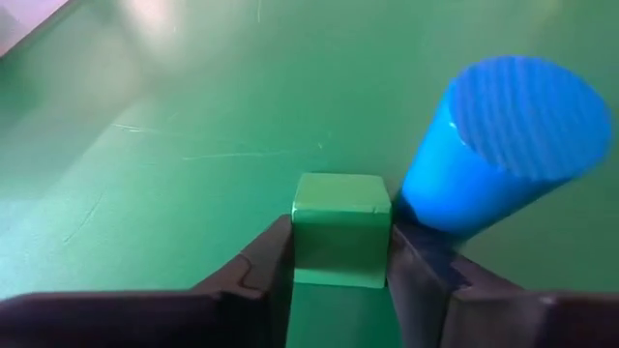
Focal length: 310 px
Q: Before I do anything, I need to know how wide the small green block is. (Unit: cm) No need to be exact. Reply in plain English.
A: roughly 3 centimetres
Q: please estimate depth for the small green block
(Unit: cm) No need to be exact. Reply in plain English.
A: 9 centimetres or so.
